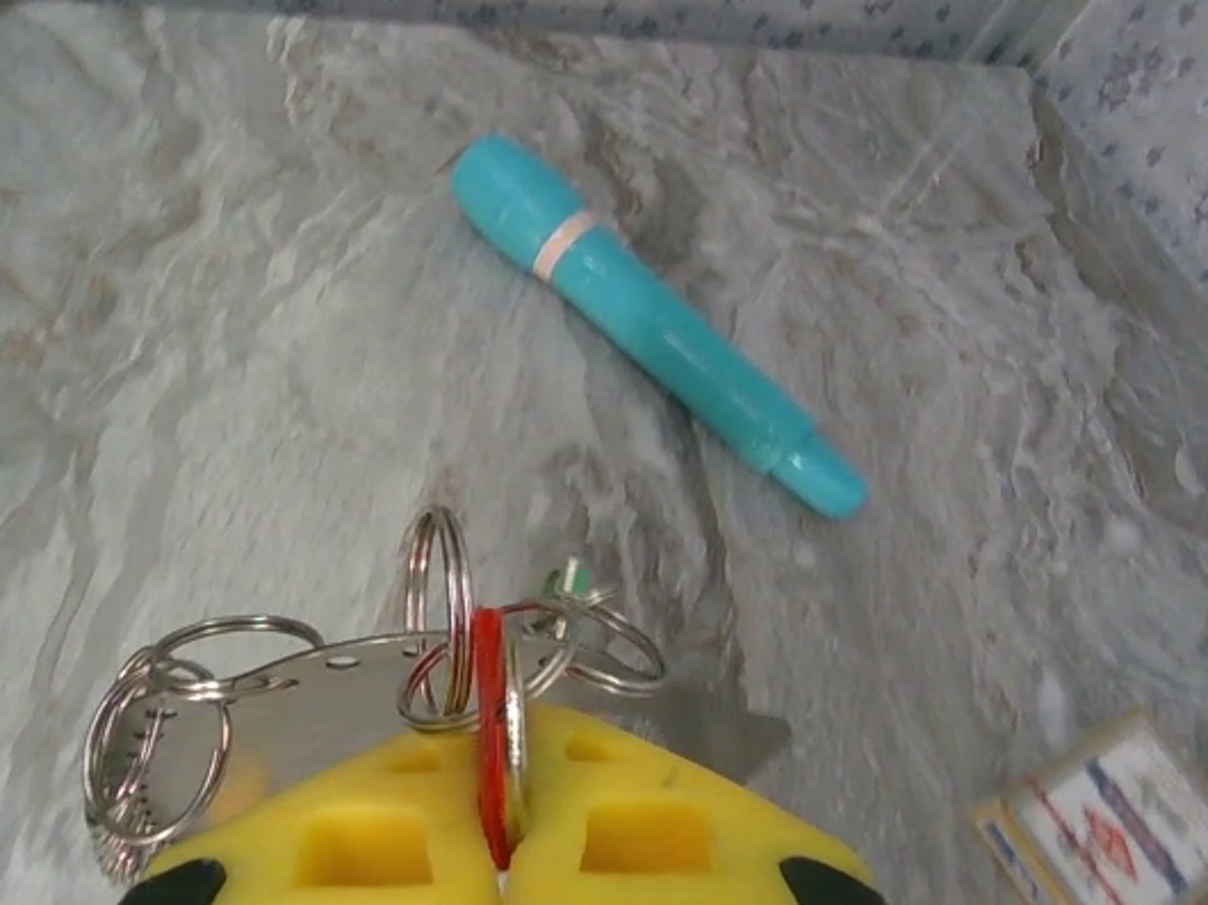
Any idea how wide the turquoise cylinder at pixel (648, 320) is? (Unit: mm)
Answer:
Somewhere near 35 millimetres.
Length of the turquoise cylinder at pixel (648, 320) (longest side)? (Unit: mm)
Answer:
235 millimetres, roughly.
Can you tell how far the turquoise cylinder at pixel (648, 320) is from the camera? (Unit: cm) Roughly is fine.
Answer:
Looks like 39 centimetres.
